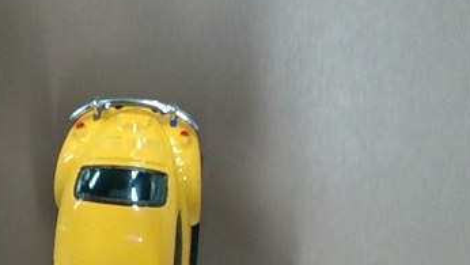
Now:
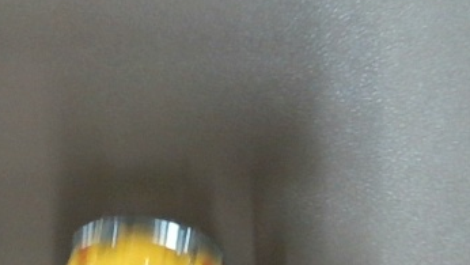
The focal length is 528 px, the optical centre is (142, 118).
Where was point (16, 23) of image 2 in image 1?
out of view
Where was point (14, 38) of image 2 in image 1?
out of view
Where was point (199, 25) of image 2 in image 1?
out of view
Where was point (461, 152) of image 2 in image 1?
out of view
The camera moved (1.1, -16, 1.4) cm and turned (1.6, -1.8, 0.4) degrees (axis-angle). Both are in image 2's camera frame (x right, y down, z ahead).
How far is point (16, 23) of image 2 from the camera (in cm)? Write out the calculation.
Same point in image 1: out of view, so can't triangulate
Estimated depth: about 14.9 cm
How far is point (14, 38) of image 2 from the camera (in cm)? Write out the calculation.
Same point in image 1: out of view, so can't triangulate
Estimated depth: about 14.9 cm
